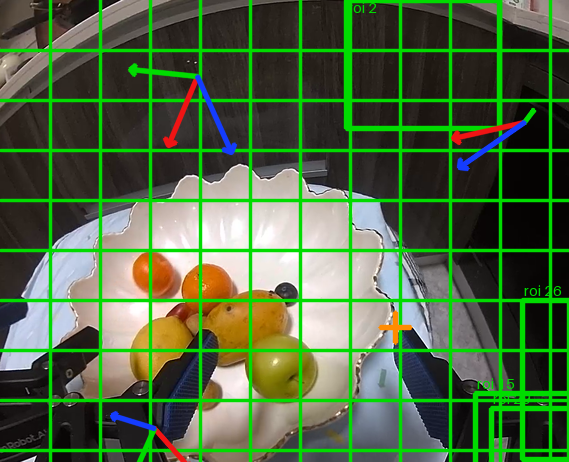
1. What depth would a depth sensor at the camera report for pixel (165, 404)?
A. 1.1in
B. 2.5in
B. 2.5in
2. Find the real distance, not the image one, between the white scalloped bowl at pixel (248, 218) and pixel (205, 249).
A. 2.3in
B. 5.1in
A. 2.3in
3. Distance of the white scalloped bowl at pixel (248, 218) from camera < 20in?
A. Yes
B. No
A. Yes
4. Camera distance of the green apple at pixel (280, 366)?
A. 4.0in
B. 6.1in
B. 6.1in
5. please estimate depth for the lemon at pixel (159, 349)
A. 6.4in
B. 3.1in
A. 6.4in
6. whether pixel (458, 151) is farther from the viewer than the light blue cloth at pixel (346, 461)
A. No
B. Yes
B. Yes
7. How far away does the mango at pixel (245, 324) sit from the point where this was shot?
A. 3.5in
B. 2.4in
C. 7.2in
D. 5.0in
C. 7.2in
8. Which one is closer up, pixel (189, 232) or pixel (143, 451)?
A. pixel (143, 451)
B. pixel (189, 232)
A. pixel (143, 451)
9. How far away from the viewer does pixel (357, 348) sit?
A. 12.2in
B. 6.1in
B. 6.1in
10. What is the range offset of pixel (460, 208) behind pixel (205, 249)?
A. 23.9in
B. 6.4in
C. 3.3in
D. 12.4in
D. 12.4in
